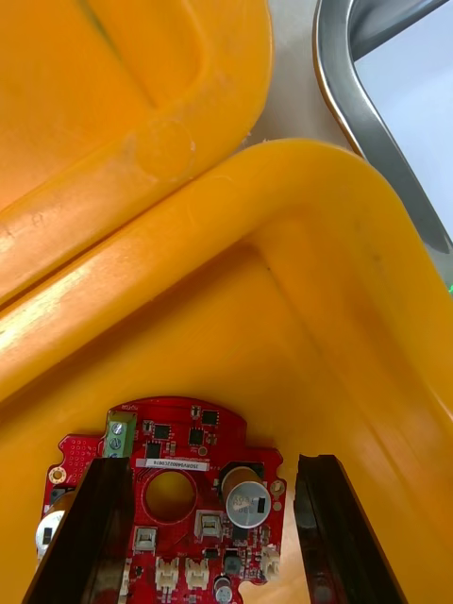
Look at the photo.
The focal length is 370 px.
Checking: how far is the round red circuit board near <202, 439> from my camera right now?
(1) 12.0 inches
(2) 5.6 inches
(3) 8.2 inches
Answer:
2
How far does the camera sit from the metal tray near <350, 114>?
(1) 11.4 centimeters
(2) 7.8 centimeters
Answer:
1
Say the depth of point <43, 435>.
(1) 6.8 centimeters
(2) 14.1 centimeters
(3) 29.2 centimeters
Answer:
2
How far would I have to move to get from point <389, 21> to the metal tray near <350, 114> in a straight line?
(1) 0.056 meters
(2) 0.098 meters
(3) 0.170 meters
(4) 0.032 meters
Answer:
1
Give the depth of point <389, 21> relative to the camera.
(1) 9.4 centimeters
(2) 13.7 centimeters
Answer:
2
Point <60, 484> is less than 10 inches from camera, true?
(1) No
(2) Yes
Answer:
2
